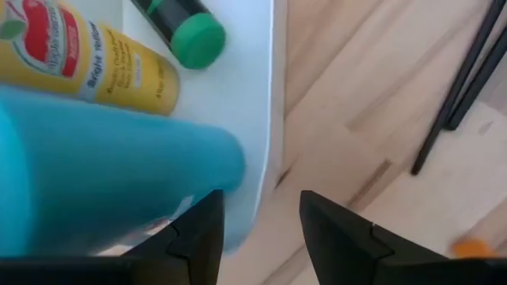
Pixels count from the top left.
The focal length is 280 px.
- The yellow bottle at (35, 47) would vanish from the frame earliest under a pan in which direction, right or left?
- right
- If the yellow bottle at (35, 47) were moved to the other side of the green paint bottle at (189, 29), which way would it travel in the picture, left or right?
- right
